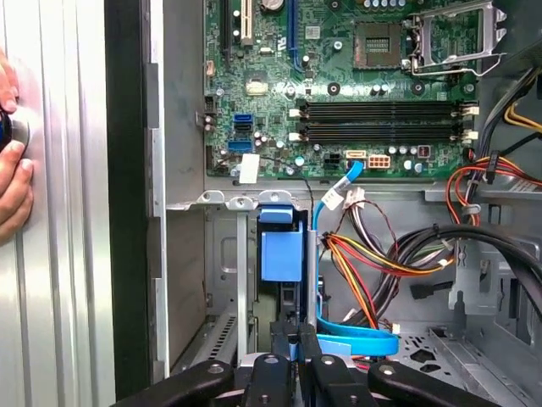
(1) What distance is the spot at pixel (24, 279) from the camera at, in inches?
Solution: 14.4 inches.
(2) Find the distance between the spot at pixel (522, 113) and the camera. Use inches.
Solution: 11.9 inches.
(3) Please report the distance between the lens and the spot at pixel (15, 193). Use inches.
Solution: 13.3 inches.
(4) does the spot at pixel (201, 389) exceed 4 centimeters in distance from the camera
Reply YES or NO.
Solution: YES.
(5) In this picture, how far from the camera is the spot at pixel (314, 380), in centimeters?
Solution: 10.6 centimeters.
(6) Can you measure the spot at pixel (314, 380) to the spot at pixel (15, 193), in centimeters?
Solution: 36.5 centimeters.
